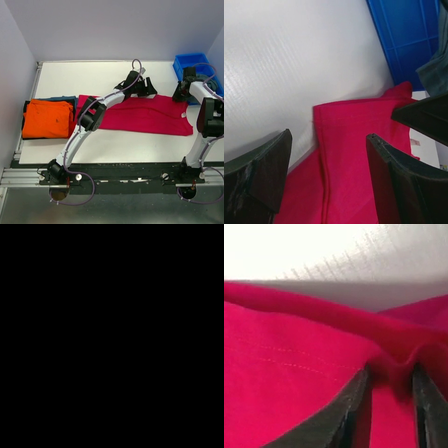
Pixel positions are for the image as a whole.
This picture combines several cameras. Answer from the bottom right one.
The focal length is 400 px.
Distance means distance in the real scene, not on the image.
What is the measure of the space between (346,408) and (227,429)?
0.404 feet

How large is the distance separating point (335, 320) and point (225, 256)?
59 millimetres

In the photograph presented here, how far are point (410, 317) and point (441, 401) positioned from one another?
0.064m

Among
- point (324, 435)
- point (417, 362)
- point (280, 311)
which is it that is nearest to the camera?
point (324, 435)

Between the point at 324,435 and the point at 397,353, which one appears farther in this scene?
the point at 397,353

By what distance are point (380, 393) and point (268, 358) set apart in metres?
0.052

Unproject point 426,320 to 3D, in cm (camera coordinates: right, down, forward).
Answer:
(3.7, -0.6, 16.1)

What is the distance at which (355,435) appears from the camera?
3.69 inches

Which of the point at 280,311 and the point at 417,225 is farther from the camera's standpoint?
the point at 280,311

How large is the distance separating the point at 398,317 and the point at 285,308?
48 mm

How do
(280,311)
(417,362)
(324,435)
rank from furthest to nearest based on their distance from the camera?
1. (280,311)
2. (417,362)
3. (324,435)

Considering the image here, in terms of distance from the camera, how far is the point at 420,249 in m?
0.157

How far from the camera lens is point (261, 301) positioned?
0.179m

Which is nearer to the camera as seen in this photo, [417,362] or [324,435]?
[324,435]

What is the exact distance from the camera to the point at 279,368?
0.185m

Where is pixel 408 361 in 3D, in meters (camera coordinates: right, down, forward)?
(0.028, 0.010, 0.155)

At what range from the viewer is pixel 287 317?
0.172 metres

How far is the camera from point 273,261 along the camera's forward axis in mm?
179

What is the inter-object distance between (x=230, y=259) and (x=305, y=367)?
58 millimetres

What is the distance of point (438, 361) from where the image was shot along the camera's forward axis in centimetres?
14.9

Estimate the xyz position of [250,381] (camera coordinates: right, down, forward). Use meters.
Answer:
(-0.039, 0.021, 0.195)

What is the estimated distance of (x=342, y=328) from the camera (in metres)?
0.165

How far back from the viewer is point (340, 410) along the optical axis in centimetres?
10.5
